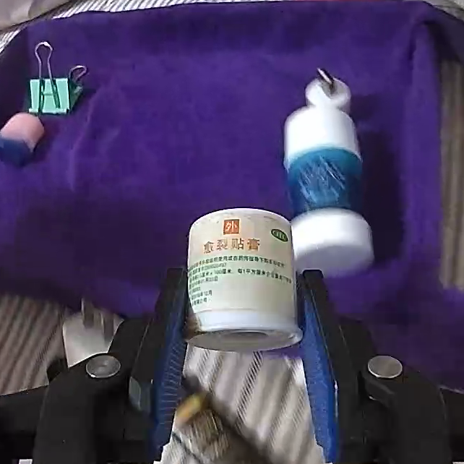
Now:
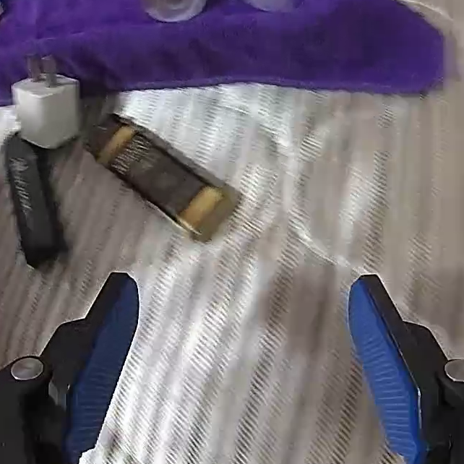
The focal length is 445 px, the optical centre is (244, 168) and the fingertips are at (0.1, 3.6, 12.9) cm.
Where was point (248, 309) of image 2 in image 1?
out of view
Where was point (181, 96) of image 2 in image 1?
[251, 364]
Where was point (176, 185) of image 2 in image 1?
out of view
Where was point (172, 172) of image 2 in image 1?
[247, 463]
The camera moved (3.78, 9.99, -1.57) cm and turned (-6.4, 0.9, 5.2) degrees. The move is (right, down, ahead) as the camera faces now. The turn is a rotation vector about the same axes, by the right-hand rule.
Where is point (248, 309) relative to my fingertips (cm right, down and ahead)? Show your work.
In image 1: out of view, so can't triangulate
Estimated depth ≈ 15.4 cm
Right of the camera ≈ 0.2 cm
Down from the camera ≈ 5.1 cm
Offset = (right, down, depth) − fingertips = (0.2, 5.1, 15.4) − (0.1, 3.6, 12.9) = (0.1, 1.5, 2.5) cm
If I closed now, would that point be between the fingertips? no
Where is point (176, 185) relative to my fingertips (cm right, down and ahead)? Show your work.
In image 1: out of view, so can't triangulate
Estimated depth ≈ 17.6 cm
Right of the camera = (x − centre x) × depth ÷ focal length = (176 − 244) × 17.6 ÷ 445 = -2.7 cm
Down from the camera = (y − centre y) × depth ÷ focal length = (185 − 168) × 17.6 ÷ 445 = 0.7 cm
Offset = (right, down, depth) − fingertips = (-2.7, 0.7, 17.6) − (0.1, 3.6, 12.9) = (-2.8, -2.9, 4.7) cm
If I closed now, would that point be between the fingertips? no
